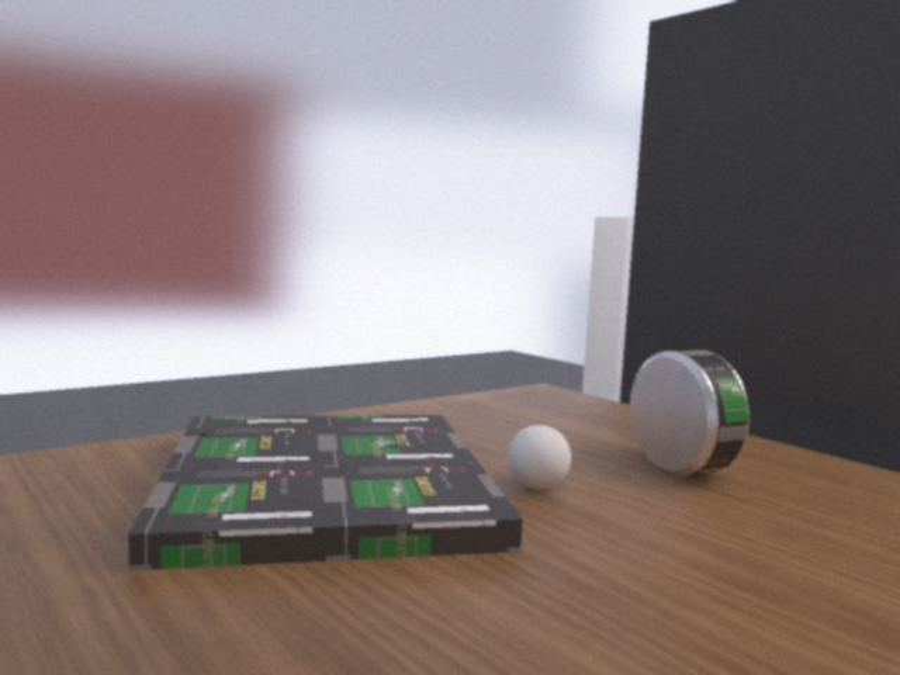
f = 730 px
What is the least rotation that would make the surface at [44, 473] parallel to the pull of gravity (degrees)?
90 degrees
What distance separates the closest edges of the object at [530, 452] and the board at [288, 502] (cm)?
1.9 cm
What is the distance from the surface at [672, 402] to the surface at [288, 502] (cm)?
26.3 cm
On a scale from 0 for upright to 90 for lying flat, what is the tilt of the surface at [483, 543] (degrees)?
0 degrees
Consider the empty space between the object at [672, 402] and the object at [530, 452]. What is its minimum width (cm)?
7.7 cm
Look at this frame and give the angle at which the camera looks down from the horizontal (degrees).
8 degrees
